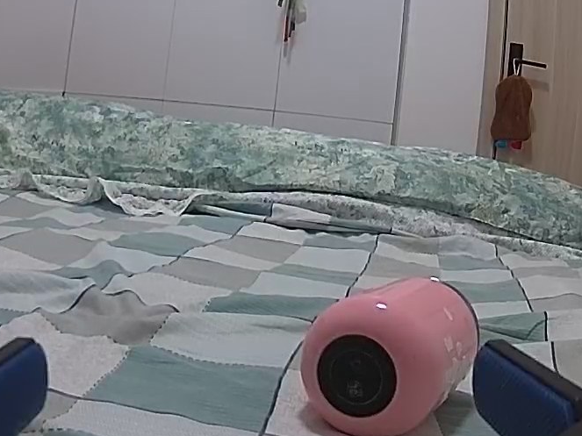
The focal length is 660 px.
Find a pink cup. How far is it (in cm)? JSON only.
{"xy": [384, 360], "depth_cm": 32.3}
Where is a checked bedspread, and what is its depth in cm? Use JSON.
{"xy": [174, 286], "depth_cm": 61.1}
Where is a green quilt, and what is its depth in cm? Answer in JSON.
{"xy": [305, 163], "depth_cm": 117.6}
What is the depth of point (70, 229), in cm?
87.3
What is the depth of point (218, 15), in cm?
238.8
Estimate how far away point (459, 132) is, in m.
2.252
